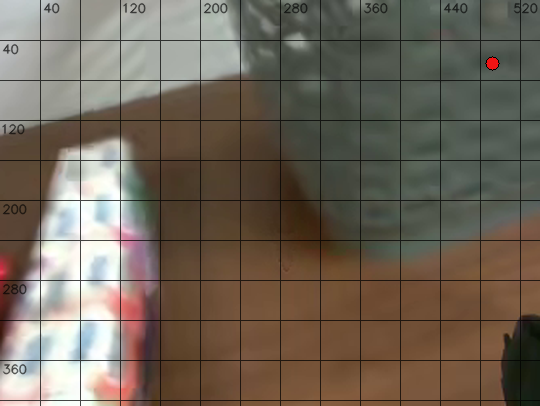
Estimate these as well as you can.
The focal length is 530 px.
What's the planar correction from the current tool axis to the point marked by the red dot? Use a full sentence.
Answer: To center the point marked by the red dot on the tool axis, the gripper moves 12.4 centimeters to the right and 0.0 centimeters up.
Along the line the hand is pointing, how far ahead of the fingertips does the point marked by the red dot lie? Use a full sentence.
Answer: In the pointing direction, the distance still to close between the jaws and the point marked by the red dot is 19.2 centimeters.
